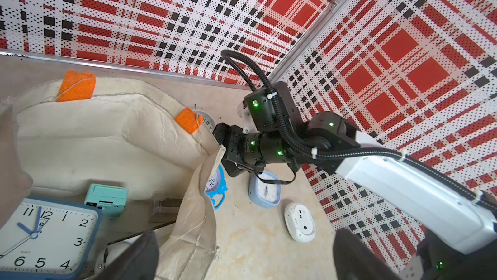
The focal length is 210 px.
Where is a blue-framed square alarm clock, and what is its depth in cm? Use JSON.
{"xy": [37, 242], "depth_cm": 30.2}
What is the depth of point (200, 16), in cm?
61.3
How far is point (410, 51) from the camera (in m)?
0.62
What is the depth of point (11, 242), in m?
0.29
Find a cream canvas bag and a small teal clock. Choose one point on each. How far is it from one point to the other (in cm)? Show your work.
Cream canvas bag: at (112, 133), depth ~ 35.3 cm
Small teal clock: at (106, 198), depth ~ 35.4 cm
Offset in the image plane ~ 10.4 cm
Depth offset = 35.4 - 35.3 = 0.1 cm
Distance = sqrt(offset in the image plane**2 + depth offset**2) = sqrt(10.4**2 + 0.1**2) = 10.4 cm
